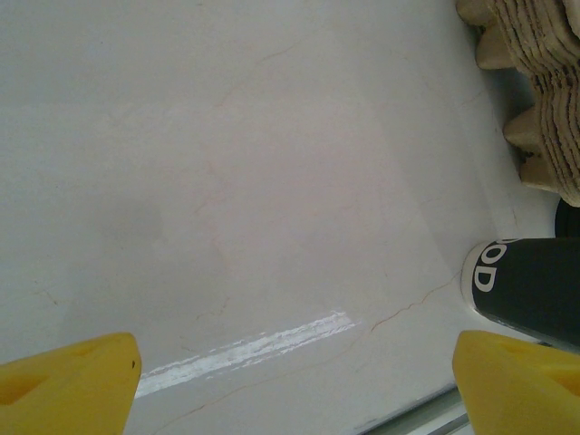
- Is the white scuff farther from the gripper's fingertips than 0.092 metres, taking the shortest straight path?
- yes
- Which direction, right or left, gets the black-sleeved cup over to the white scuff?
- left
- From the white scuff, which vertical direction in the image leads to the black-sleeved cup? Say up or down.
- up
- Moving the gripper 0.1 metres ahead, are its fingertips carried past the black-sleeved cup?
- no
